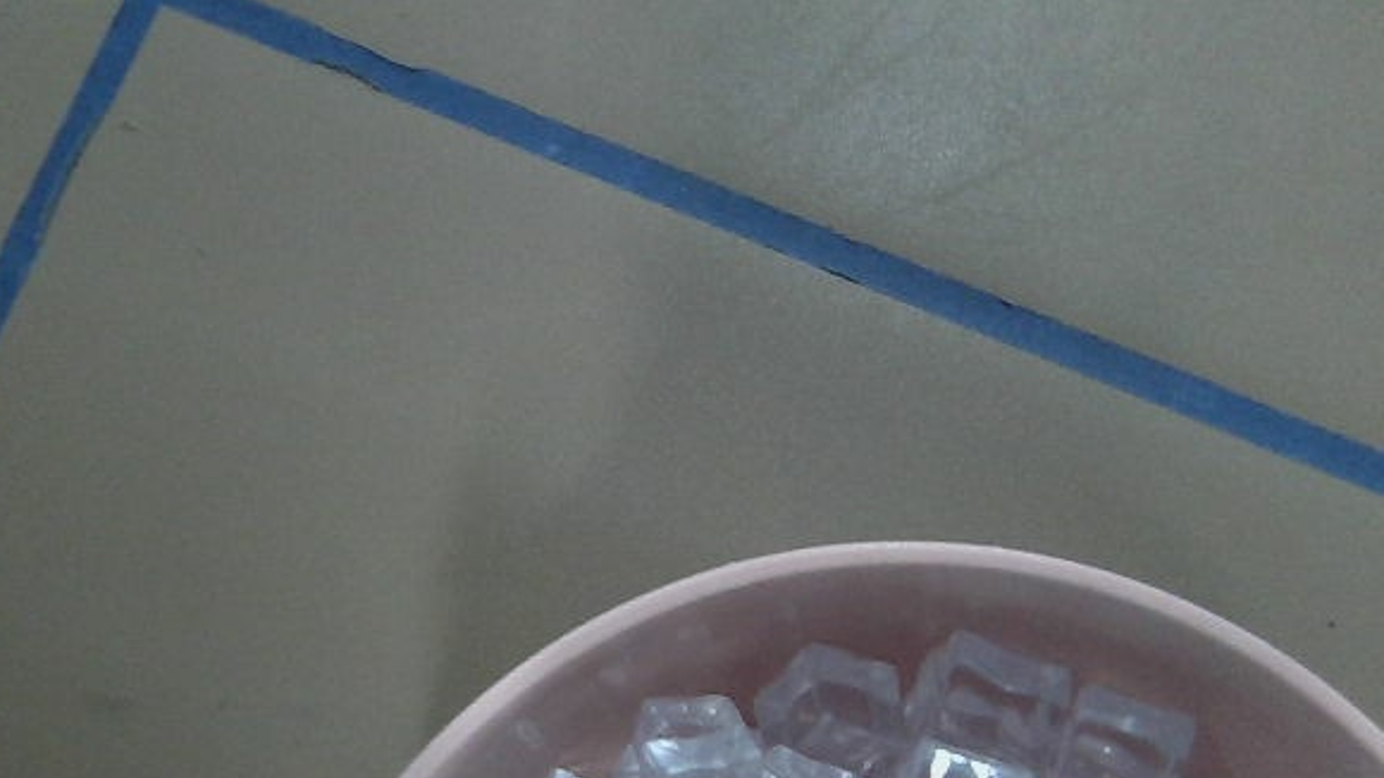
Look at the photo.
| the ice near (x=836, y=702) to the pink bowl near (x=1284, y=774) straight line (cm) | 7.8 |
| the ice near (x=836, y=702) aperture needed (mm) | 29 |
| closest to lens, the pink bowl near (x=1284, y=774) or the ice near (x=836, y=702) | pink bowl |
